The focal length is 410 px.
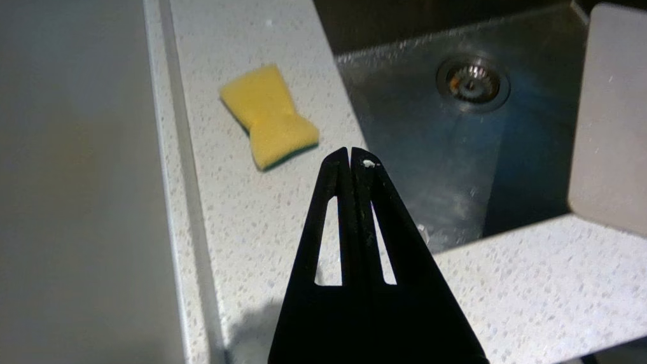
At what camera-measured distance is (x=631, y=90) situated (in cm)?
39.6

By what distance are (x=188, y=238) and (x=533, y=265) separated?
0.268 m

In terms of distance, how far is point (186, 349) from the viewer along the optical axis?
0.274 metres

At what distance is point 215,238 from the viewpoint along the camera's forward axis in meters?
0.347

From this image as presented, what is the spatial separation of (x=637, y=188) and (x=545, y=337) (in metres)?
0.158

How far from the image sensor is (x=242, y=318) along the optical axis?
32.0 cm

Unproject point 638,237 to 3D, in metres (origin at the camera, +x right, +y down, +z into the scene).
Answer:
(0.255, 0.045, 0.334)

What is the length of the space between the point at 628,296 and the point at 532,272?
7.2cm

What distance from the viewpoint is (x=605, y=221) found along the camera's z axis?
0.340 meters

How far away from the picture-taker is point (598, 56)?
41.7 cm

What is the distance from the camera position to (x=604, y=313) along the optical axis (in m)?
0.312

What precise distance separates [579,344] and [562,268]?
0.055 meters

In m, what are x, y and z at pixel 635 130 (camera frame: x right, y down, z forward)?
(0.287, -0.048, 0.378)

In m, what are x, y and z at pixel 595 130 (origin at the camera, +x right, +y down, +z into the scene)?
(0.251, -0.047, 0.379)

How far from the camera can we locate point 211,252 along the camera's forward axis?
342 mm

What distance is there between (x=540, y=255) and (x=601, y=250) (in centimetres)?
4.9

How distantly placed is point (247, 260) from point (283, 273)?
0.032 m

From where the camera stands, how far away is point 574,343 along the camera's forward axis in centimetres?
30.4
